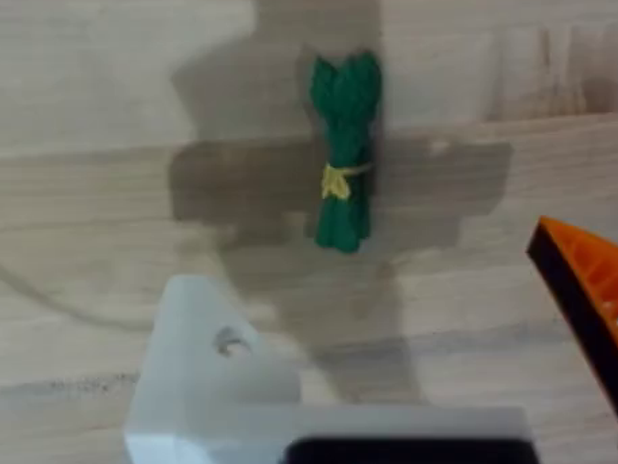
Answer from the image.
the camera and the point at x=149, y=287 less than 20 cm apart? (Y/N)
N
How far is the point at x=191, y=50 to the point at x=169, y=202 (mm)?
Roughly 75 mm in a straight line.
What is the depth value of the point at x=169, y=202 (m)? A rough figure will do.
0.25 m from the camera.
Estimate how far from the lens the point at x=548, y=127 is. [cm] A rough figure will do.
Estimated at 27 cm.
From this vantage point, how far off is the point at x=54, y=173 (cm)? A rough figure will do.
Looks like 24 cm.
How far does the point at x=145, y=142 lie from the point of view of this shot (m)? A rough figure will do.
The point at x=145, y=142 sits about 0.24 m away.
